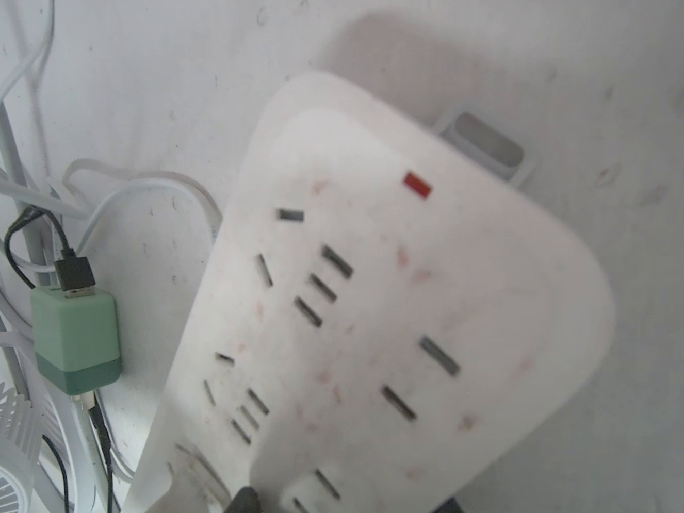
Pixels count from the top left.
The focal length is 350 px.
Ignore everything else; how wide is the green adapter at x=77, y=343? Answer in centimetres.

4 centimetres.

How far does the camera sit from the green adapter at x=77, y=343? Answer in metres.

0.16 metres.

